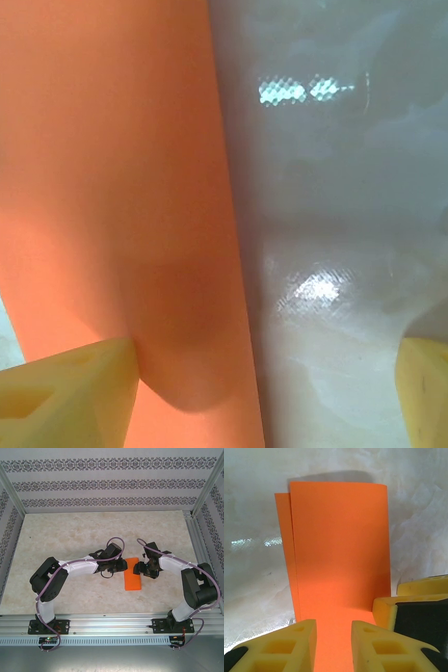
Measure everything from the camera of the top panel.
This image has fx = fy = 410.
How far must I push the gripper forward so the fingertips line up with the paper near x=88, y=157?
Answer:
about 19 mm
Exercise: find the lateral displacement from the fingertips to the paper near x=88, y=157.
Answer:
left by 40 mm
